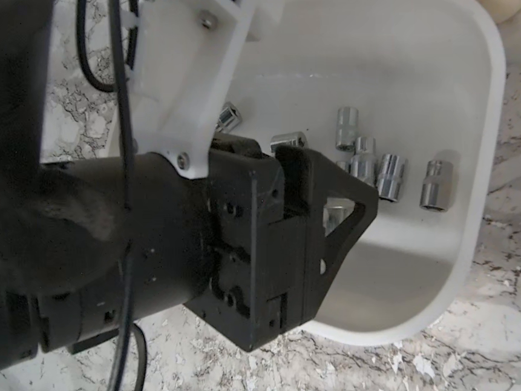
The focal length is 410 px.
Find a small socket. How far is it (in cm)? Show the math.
Pixel: (348, 115)
Endpoints: (347, 106), (347, 151)
Size in pixels = 151 - 106 = 45 px
Physical size ≈ 2.8 cm
Distance from the camera = focal length * physical size / size in pixels = 410 * 2.8 / 45 = 25.5 cm
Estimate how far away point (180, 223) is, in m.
0.134
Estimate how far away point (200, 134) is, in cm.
14.1
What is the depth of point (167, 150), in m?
0.145
